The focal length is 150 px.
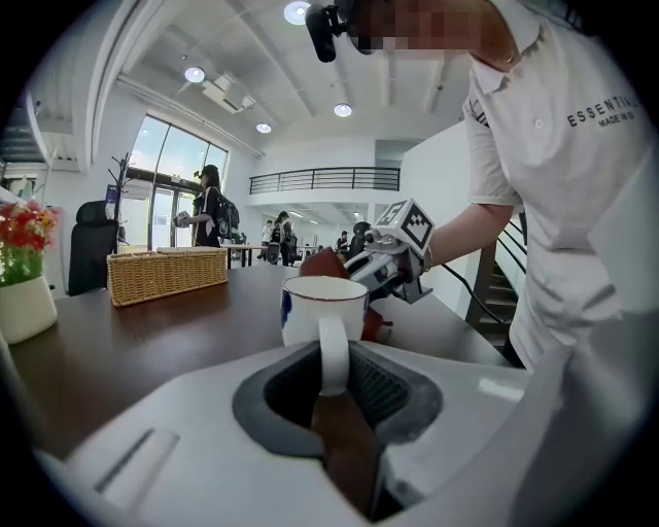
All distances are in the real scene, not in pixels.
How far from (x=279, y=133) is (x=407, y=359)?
8257mm

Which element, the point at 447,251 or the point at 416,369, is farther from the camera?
the point at 447,251

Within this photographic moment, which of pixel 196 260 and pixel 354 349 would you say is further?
pixel 196 260

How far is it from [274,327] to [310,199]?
5.958 m

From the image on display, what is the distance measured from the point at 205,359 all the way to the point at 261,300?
21.0cm

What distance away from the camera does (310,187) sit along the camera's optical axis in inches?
217.37

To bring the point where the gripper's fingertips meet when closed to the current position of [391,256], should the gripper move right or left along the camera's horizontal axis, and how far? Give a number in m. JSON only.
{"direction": "right", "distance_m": 0.082}

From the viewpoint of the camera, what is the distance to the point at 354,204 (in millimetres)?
5201

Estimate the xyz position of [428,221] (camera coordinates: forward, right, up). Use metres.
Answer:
(0.217, 0.155, 0.064)

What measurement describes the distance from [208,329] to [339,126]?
22.789 feet

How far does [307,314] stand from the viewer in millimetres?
111

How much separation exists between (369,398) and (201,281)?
1.516 ft

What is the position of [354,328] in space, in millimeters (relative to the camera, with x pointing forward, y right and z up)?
(114, 19, -51)

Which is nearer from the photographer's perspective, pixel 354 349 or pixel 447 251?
pixel 354 349

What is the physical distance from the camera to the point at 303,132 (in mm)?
5177

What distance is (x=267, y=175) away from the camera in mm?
5952

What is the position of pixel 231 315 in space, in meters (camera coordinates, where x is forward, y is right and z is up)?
(0.247, -0.180, -0.096)

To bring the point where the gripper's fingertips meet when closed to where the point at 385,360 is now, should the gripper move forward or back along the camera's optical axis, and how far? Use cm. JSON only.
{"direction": "back", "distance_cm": 3.9}

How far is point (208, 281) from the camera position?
1.215 feet

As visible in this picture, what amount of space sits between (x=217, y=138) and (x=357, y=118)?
548.9cm

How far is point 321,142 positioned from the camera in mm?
5064

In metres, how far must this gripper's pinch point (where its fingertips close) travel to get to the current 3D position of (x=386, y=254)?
0.154

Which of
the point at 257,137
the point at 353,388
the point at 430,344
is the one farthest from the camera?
the point at 257,137

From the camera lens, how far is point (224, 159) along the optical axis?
507.4cm

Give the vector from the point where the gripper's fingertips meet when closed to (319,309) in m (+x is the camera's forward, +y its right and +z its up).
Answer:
(0.000, -0.016, 0.019)

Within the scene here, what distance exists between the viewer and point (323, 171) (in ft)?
17.181

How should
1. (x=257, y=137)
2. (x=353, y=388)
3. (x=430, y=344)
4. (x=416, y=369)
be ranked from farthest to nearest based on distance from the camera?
(x=257, y=137) → (x=430, y=344) → (x=353, y=388) → (x=416, y=369)
